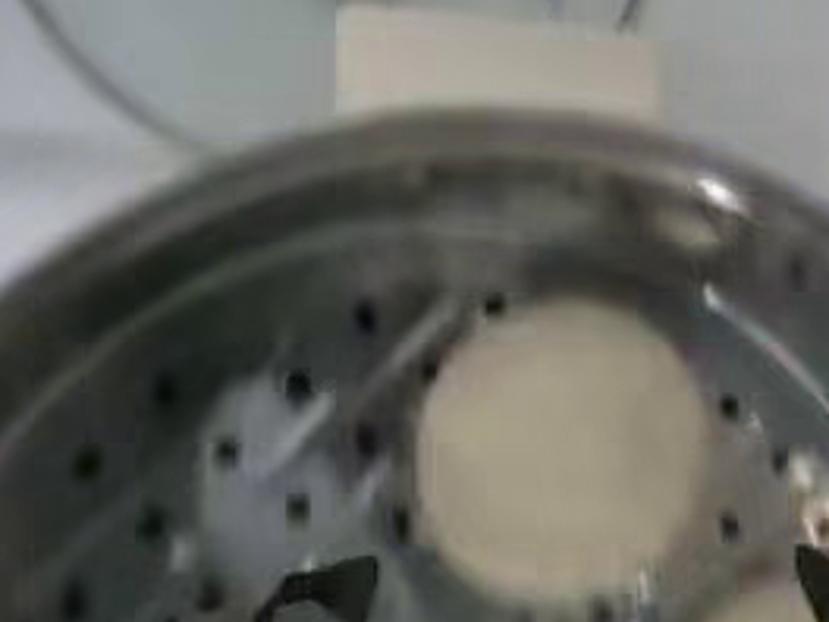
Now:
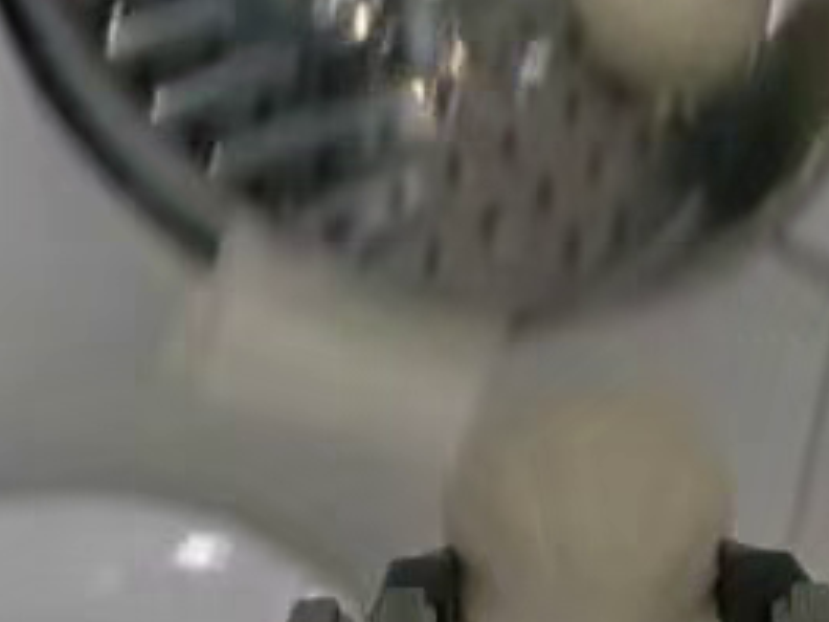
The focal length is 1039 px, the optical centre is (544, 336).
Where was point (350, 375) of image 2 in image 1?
out of view
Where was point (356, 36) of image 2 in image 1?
out of view
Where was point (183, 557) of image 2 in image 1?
out of view
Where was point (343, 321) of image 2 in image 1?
out of view
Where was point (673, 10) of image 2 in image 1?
out of view
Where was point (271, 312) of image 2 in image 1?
out of view
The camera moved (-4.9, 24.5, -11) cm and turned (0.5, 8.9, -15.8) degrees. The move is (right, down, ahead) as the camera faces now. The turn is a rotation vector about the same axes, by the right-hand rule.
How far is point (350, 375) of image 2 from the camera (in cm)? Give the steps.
In image 1: out of view, so can't triangulate
Depth ≈ 28.9 cm
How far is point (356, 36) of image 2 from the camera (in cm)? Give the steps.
In image 1: out of view, so can't triangulate
Depth ≈ 34.9 cm
